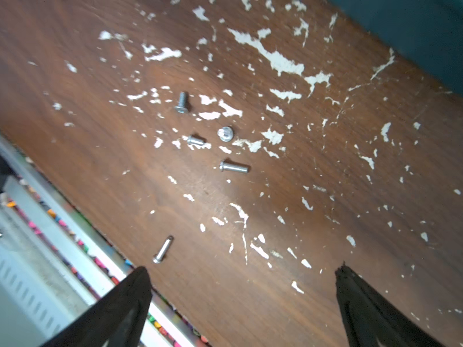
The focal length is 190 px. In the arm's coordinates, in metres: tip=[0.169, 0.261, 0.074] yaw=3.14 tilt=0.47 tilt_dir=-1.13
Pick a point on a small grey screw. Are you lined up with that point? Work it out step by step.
Small grey screw: pixel (182, 104)
Where the gripper would land: (259, 230)
Gap right in the picture ~ -0.065 m
Gap up in the picture ~ 0.099 m
Picture right, in the arm's axes = (cos(yaw), sin(yaw)) = (cos(3.14), sin(3.14)) = (-1.000, 0.002)
Picture up, in the arm's axes = (-sin(yaw), cos(yaw)) = (-0.002, -1.000)
Move = gap right * picture right + gap up * picture up = -0.065 * (-1.000, 0.002) + 0.099 * (-0.002, -1.000) = (0.065, -0.099) m
New position = tip + move = (0.169, 0.261) + (0.065, -0.099) = (0.234, 0.162) m
Length of the move = sqrt(0.065**2 + (-0.099)**2) = 0.118 m
Lined up (within 0.02 m)? 0.118 >= 0.02, so no
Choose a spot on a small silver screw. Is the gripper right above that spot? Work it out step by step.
Small silver screw: pixel (224, 133)
Where the gripper would land: (259, 230)
Gap right in the picture ~ -0.028 m
Gap up in the picture ~ 0.076 m
Picture right, in the arm's axes = (cos(yaw), sin(yaw)) = (cos(3.14), sin(3.14)) = (-1.000, 0.002)
Picture up, in the arm's axes = (-sin(yaw), cos(yaw)) = (-0.002, -1.000)
Move = gap right * picture right + gap up * picture up = -0.028 * (-1.000, 0.002) + 0.076 * (-0.002, -1.000) = (0.028, -0.076) m
New position = tip + move = (0.169, 0.261) + (0.028, -0.076) = (0.197, 0.185) m
Length of the move = sqrt(0.028**2 + (-0.076)**2) = 0.081 m
Lined up (within 0.02 m)? 0.081 >= 0.02, so no
